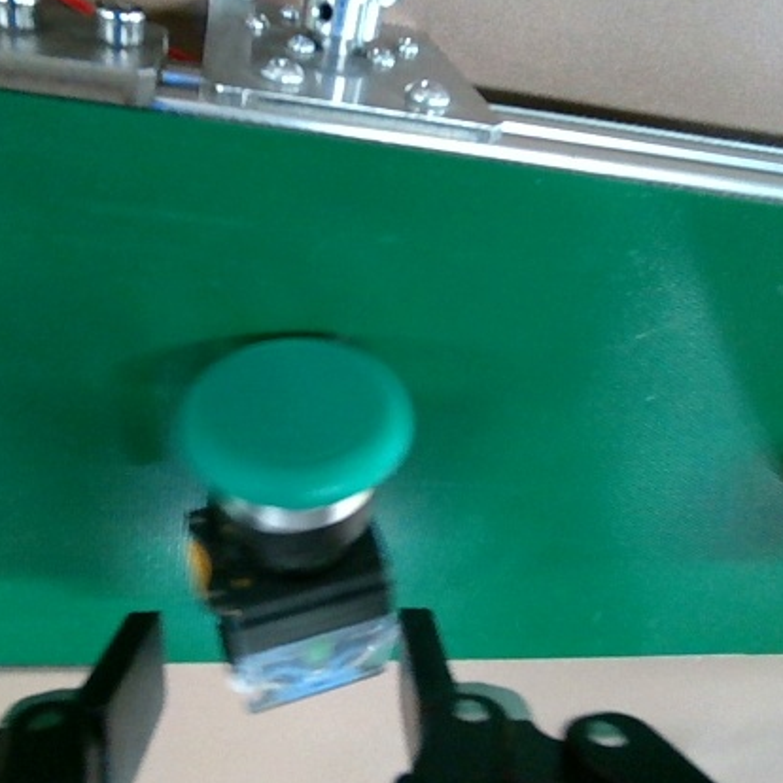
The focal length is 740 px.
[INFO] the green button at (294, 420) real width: 0.042 meters.
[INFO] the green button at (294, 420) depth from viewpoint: 0.129 meters.
